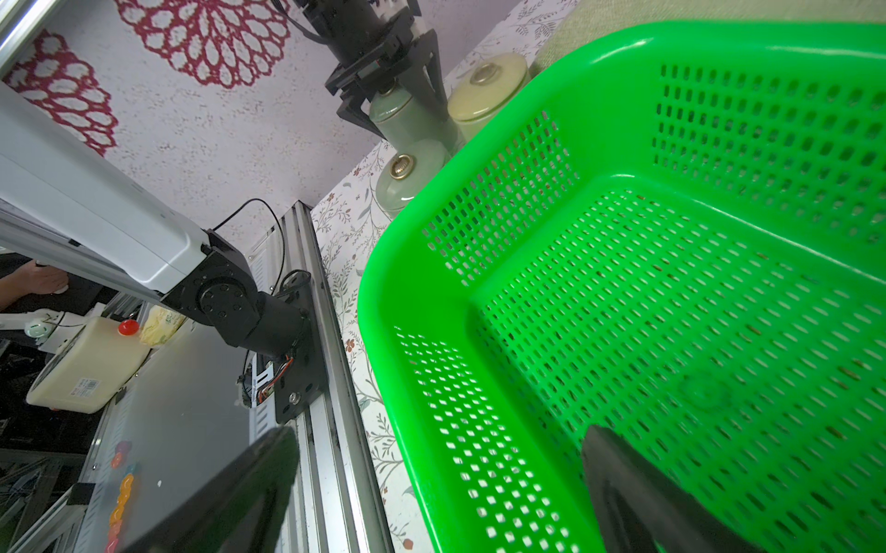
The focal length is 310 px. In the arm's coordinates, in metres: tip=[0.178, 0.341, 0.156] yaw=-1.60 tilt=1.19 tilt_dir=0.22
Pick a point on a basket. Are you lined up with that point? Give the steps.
Basket: at (629, 271)
Going straight down, the gripper lands at: (554, 485)
Gap right in the image ~ 0.079 m
Gap up in the image ~ 0.122 m
Image right, in the arm's axes = (cos(yaw), sin(yaw)) = (cos(-1.60), sin(-1.60)) = (-0.029, -1.000)
Image up, in the arm's axes = (-sin(yaw), cos(yaw)) = (1.000, -0.029)
Move = gap right * image right + gap up * image up = 0.079 * (-0.029, -1.000) + 0.122 * (1.000, -0.029) = (0.120, -0.083) m
Goal = tip + move = (0.178, 0.341) + (0.120, -0.083) = (0.298, 0.258) m
Distance to move = sqrt(0.120**2 + (-0.083)**2) = 0.146 m
Lined up (within 0.02 m)? 0.146 >= 0.02, so no
